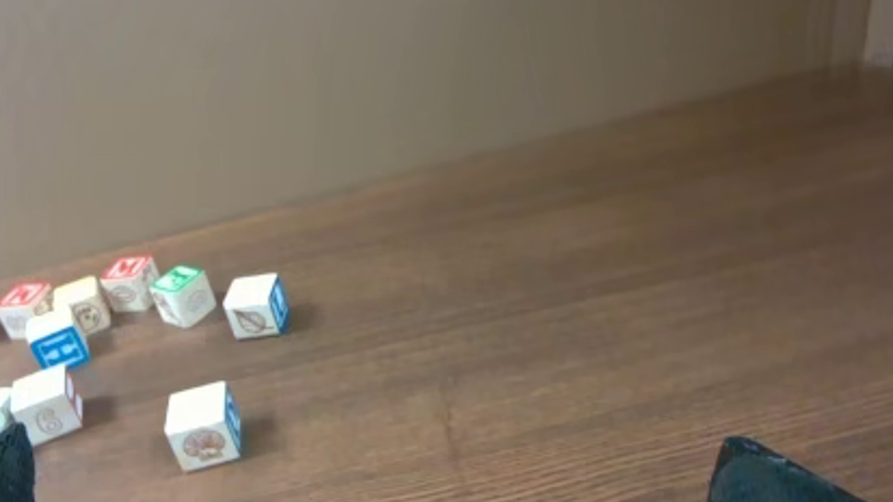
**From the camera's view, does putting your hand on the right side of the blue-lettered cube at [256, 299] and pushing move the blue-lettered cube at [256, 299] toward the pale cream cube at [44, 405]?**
Yes

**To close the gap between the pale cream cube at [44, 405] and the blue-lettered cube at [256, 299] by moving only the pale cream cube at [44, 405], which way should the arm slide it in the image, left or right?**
Right

